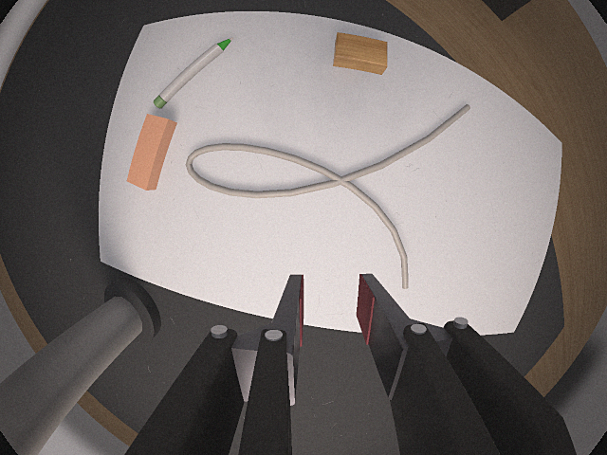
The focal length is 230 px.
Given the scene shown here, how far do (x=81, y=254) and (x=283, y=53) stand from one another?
14.75 inches

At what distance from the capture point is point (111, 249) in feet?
0.70

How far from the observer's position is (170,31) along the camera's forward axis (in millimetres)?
163

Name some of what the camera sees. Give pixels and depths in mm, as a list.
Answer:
- block (360, 53): 154 mm
- marker (191, 72): 166 mm

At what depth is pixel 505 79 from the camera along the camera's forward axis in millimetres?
653

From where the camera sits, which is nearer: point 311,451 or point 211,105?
point 211,105

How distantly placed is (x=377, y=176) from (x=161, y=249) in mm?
231

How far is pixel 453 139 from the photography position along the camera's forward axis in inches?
7.29

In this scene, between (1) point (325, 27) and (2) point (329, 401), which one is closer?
(1) point (325, 27)

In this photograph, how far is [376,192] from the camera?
0.20 m

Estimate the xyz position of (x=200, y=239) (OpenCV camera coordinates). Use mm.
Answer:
(-102, 12, 209)

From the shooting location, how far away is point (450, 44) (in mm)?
644

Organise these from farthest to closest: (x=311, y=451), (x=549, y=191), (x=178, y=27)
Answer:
(x=311, y=451) > (x=549, y=191) > (x=178, y=27)

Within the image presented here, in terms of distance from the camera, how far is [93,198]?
20.3cm

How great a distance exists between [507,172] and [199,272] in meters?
0.37

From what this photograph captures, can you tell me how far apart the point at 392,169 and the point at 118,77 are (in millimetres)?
345

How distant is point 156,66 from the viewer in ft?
0.57

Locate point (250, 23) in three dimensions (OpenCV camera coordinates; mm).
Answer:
(-55, -213, 165)
